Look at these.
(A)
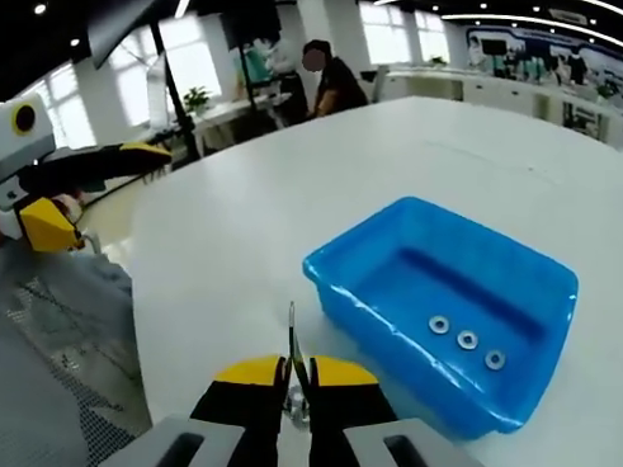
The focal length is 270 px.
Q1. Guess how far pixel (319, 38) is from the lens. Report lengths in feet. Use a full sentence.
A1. The depth of pixel (319, 38) is 10.6 feet.

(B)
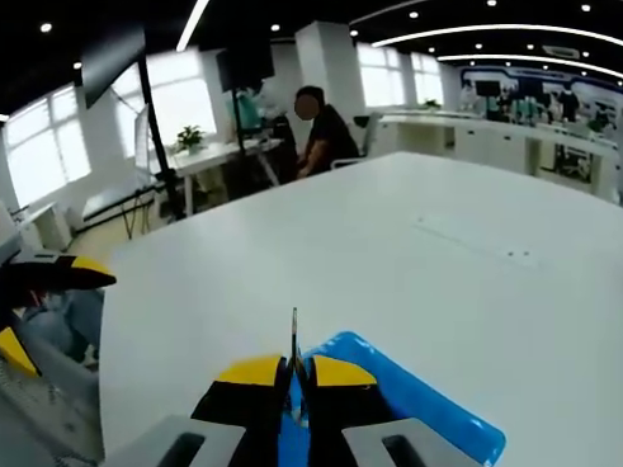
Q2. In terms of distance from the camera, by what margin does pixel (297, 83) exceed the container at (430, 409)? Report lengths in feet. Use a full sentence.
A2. From the camera, pixel (297, 83) is more distant than the container at (430, 409) by 13.4 feet.

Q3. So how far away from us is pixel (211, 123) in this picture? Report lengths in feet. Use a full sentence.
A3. Relative to the camera, pixel (211, 123) sits at a depth of 12.6 feet.

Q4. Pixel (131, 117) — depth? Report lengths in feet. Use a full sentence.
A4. Along the camera's viewing axis, pixel (131, 117) is 10.1 feet out.

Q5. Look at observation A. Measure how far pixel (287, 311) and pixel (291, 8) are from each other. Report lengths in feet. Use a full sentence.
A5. Measured in 3D, the distance from pixel (287, 311) to pixel (291, 8) is 16.9 feet.

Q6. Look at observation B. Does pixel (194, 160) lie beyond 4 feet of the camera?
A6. Yes

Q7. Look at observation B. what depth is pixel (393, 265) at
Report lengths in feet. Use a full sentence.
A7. In camera coordinates, pixel (393, 265) has a depth of 1.3 feet.

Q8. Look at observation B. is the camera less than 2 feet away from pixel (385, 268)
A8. Yes

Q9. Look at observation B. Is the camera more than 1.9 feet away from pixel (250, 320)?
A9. No

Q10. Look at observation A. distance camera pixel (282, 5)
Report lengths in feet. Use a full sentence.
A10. Pixel (282, 5) appears at a camera distance of 11.1 feet.

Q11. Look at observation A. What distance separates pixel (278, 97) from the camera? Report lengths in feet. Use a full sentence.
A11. The distance between the lens and pixel (278, 97) is 6.8 feet.

